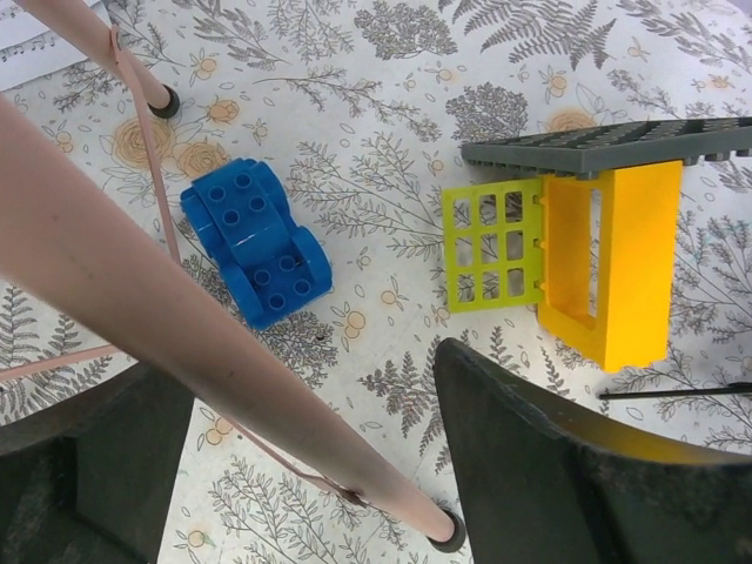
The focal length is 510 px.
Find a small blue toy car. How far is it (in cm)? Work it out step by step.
Position in the image: (259, 241)
Endpoints: (216, 169), (298, 309)
Size in the image = √((298 − 216)² + (309 − 169)²) = 162 px
Physical size ≈ 9.0 cm
Distance from the camera = focal length × physical size ÷ size in the image = 510 × 9.0 ÷ 162 = 28.3 cm
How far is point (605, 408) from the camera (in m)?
0.292
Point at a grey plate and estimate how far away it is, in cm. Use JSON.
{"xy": [637, 141], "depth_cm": 21.6}
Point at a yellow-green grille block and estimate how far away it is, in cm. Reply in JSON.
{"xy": [490, 244], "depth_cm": 29.1}
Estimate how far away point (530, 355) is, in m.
0.299
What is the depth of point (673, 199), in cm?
22.3
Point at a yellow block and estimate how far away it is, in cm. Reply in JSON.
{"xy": [613, 264], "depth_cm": 22.9}
